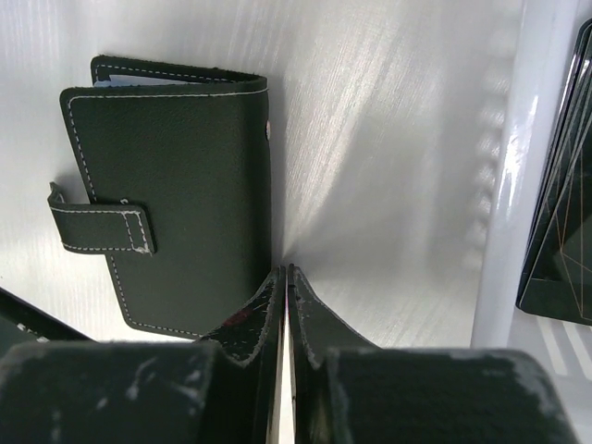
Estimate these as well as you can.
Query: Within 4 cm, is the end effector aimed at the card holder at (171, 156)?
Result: no
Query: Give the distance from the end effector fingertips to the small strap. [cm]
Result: 7.8
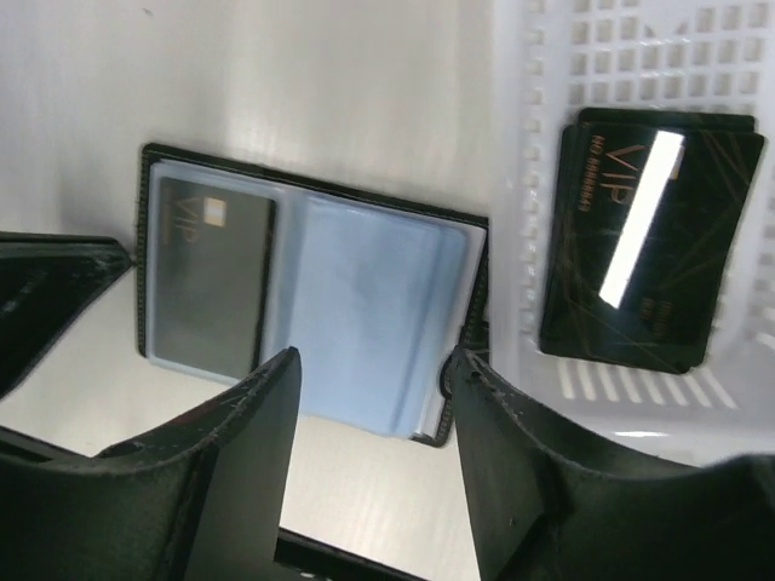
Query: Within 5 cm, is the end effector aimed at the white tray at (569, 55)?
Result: no
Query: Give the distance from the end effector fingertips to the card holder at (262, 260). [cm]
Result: 7.8
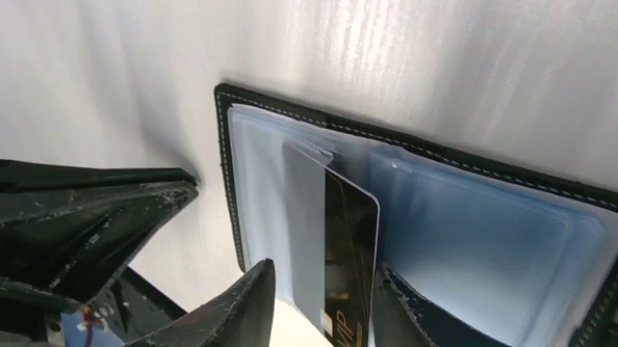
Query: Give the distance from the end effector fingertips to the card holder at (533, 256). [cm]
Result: 7.0
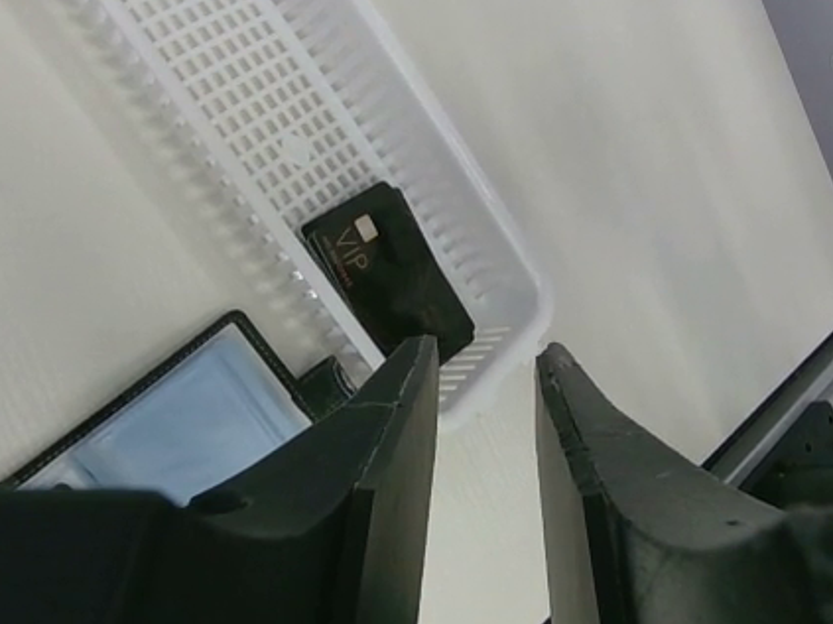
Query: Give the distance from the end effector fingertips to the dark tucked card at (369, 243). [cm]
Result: 21.3
